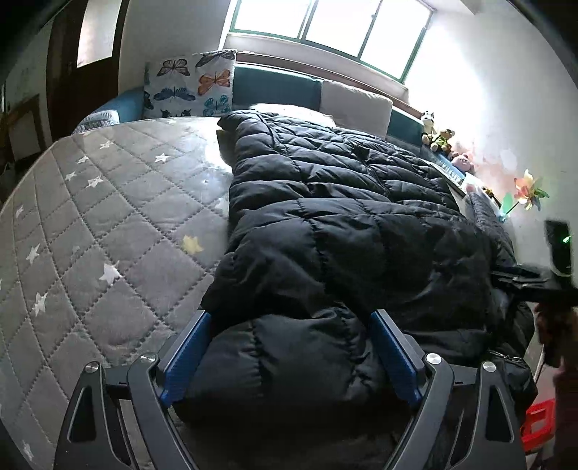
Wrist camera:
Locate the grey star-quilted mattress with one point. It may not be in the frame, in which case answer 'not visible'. <108, 216>
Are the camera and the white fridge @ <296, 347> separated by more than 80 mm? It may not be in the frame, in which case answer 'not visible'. not visible
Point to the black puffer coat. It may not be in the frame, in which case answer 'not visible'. <343, 216>
